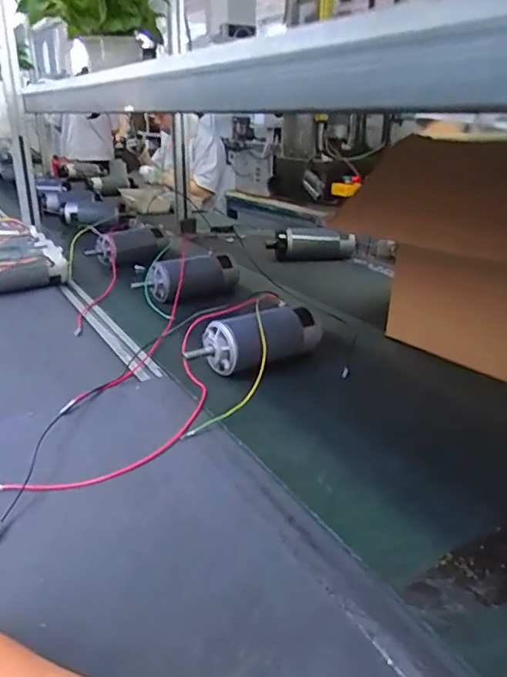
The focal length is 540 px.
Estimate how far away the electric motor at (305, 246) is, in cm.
140.6
